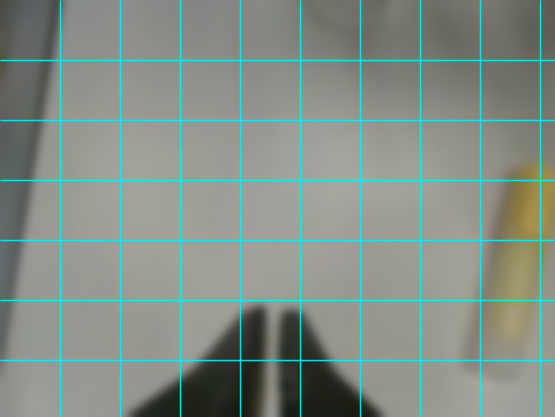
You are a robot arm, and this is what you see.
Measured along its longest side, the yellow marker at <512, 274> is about 5 inches.
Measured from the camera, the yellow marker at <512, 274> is 13 inches away.
